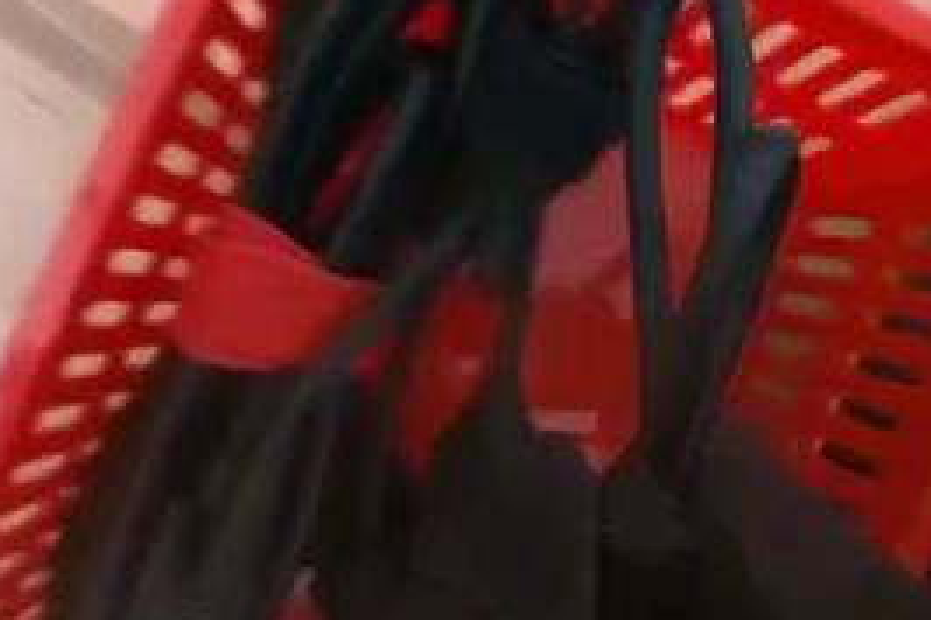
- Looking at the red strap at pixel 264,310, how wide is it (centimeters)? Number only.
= 1.9
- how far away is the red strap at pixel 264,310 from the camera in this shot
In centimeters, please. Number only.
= 13.9
